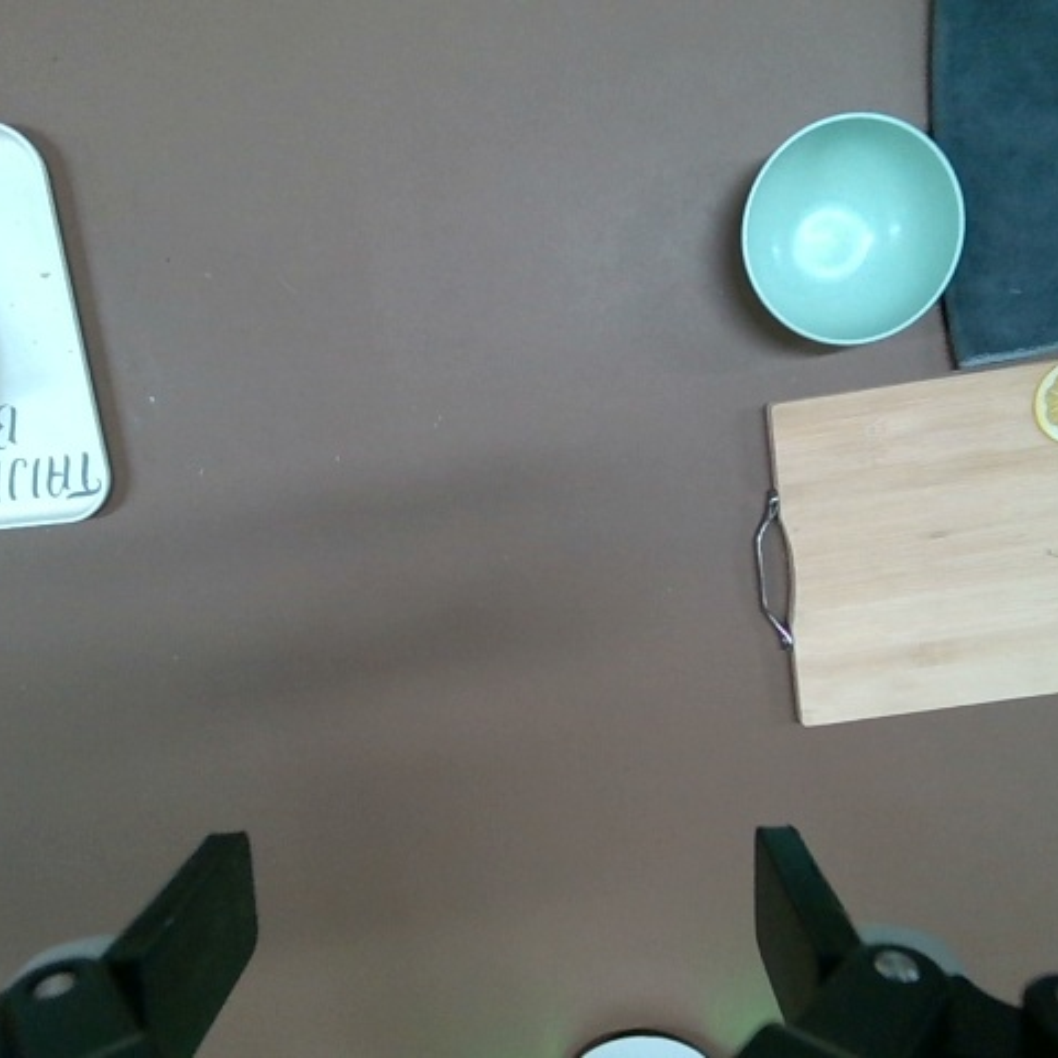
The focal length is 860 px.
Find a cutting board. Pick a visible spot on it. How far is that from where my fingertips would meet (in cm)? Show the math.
Where the fingertips would meet: at (506, 842), depth ~ 16.4 cm
Cutting board: at (962, 545), depth ~ 59.0 cm
Ahead = object depth - fingertip depth = 59.0 - 16.4 = 42.6 cm
Right of the fingertips ~ 28.8 cm
Down from the fingertips ~ -5.1 cm
Total distance = sqrt(ahead**2 + right**2 + down**2) = sqrt(42.6**2 + 28.8**2 + (-5.1)**2) = 51.7 cm
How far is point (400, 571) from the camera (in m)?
0.612
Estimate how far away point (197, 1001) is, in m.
0.125
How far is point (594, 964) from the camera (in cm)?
67.6
